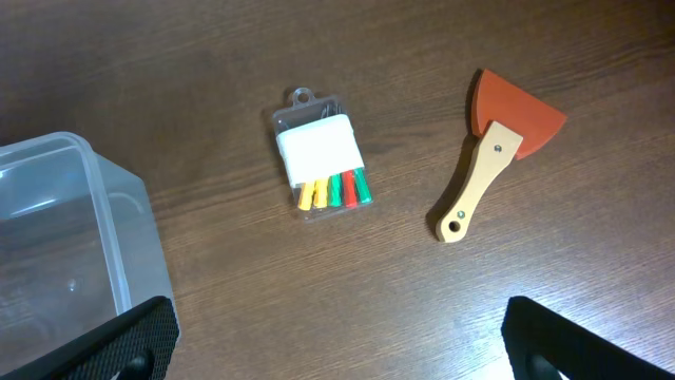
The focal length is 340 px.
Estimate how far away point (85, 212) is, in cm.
32.9
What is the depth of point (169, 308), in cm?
9.3
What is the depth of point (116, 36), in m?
0.367
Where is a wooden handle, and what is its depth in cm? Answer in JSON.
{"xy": [496, 149], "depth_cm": 33.2}
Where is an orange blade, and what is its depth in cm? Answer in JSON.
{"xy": [504, 105], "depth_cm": 34.6}
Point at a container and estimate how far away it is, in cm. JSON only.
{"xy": [82, 265], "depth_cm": 32.1}
